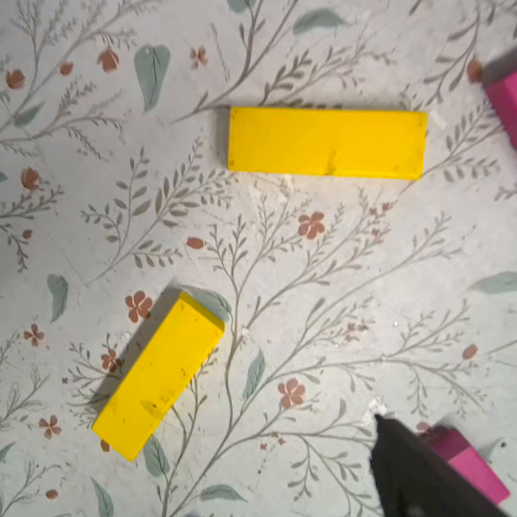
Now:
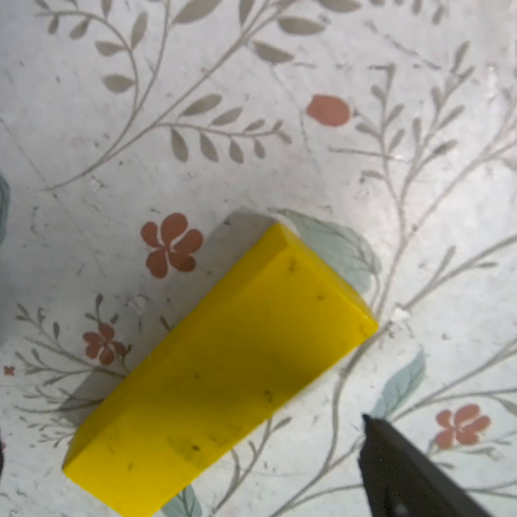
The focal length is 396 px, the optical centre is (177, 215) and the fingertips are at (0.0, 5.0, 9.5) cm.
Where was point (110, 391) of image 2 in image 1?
[115, 388]
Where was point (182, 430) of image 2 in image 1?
[147, 395]
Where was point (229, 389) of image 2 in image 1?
[166, 369]
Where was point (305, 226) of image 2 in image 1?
[195, 292]
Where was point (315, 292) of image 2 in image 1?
[193, 317]
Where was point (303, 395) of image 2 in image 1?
[208, 380]
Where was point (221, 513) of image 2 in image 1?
[180, 467]
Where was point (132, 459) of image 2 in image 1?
[124, 416]
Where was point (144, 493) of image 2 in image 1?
[132, 436]
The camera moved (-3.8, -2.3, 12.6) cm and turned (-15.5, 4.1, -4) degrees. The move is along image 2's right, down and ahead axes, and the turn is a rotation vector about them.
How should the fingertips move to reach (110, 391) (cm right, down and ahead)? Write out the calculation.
In image 1: (115, 388)
Lens distortion: small, but non-square pixels can throw off triangulation
Depth ≈ 11.8 cm
Right of the camera ≈ -2.0 cm
Down from the camera ≈ 4.9 cm
Offset = (right, down, depth) - fingertips = (-2.0, 4.9, 11.8) - (0.0, 5.0, 9.5) = (-2.0, -0.1, 2.3) cm
Between the fingers? no
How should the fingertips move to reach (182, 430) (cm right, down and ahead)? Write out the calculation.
In image 1: (147, 395)
Lens distortion: small
With the camera's turn undone = (147, 395) rotated by (15.5, -4.1, 4) degrees = (114, 275)
Shift in y = 275 - 430 = -155 px
Pixels from centre = 275 - 215 = 60 px
Depth = (focal length · move down - pixels from centre · move ahead) / shift = (396 · (-2.3) - 60 · 12.6) / (-155) = (-910.8 - 756) / (-155) = -1666.8 / (-155) = 10.8 cm
Right of the camera ≈ 0.1 cm
Down from the camera ≈ 5.5 cm
Offset = (right, down, depth) - fingertips = (0.1, 5.5, 10.8) - (0.0, 5.0, 9.5) = (0.1, 0.5, 1.3) cm
Between the fingers? maybe
